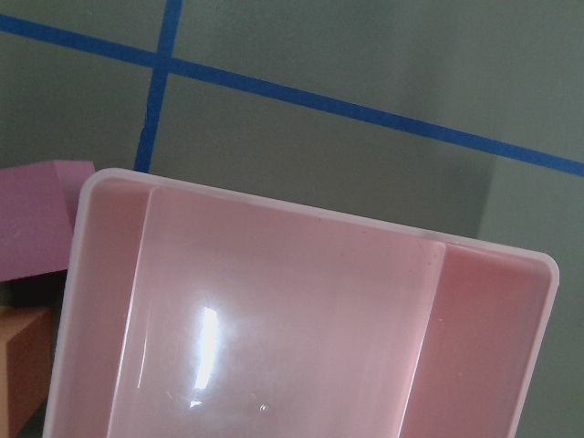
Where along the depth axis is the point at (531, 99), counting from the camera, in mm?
around 315 mm
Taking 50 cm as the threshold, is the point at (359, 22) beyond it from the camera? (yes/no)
no
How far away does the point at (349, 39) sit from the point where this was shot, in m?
around 0.293 m
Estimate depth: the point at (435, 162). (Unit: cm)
around 31.2 cm
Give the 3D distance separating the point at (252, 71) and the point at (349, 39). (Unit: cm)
around 7.2 cm
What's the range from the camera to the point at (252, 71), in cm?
around 28.7 cm
